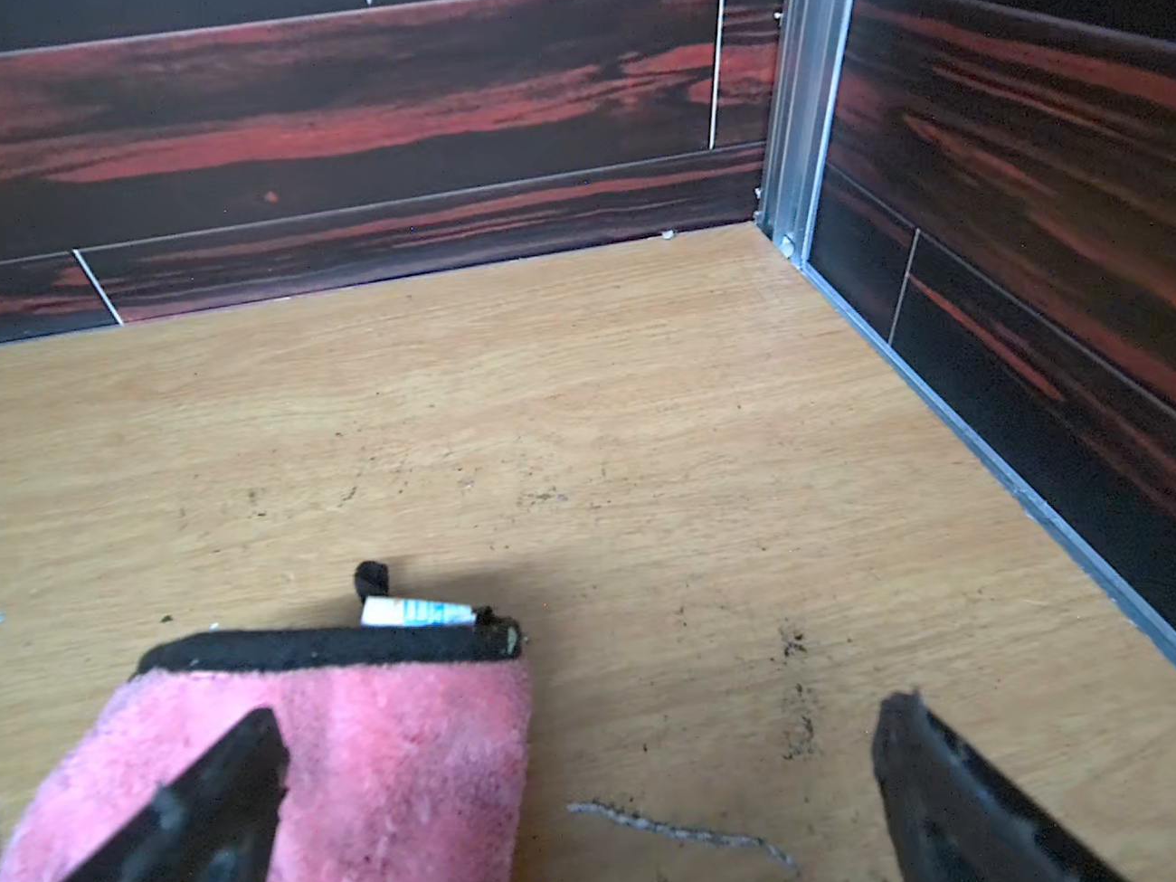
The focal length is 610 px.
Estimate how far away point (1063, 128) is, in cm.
26.5
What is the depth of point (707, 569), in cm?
23.8
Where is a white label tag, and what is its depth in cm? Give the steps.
Position in the image: (384, 609)
Edges: (363, 610), (475, 614)
Size in pixels = √((475 − 363)² + (614 − 610)²) = 112 px
Real size ≈ 2.9 cm
Depth = focal length × real size ÷ size in pixels = 610 × 2.9 ÷ 112 = 15.8 cm
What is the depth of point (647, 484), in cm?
27.3
